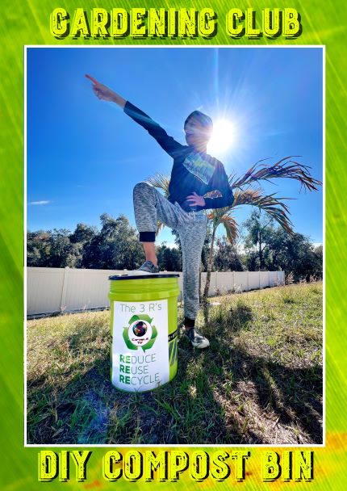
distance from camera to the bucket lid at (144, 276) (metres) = 0.969
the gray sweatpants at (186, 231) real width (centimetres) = 39.3
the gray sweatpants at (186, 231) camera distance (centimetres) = 140.8
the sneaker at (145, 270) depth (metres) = 1.194
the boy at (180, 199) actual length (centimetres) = 144.4
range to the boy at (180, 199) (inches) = 55.1
